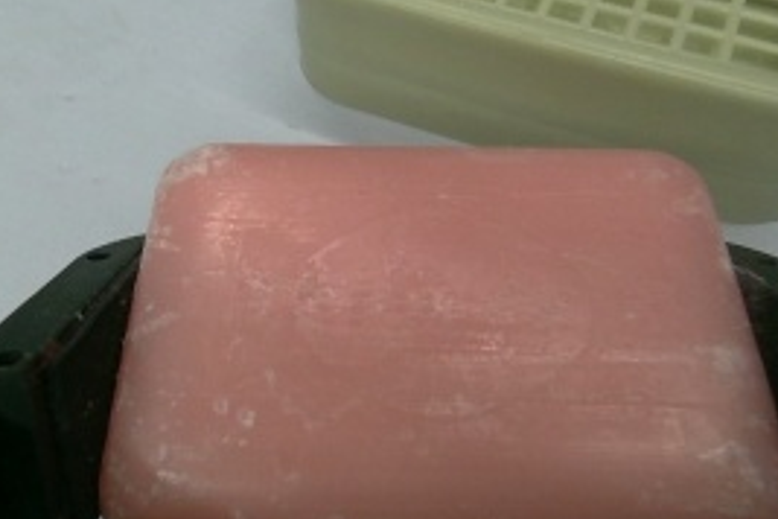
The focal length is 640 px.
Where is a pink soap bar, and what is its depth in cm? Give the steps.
Location: (444, 374)
Edges: (128, 352), (760, 359)
Size in the image = √((760 - 128)² + (359 - 352)²) = 632 px
True size ≈ 7.0 cm
Depth = focal length × true size / size in the image = 640 × 7.0 / 632 = 7.1 cm
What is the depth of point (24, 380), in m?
0.062
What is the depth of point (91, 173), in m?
0.149
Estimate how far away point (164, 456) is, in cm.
6.4
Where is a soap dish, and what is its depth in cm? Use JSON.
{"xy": [689, 27], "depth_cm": 13.6}
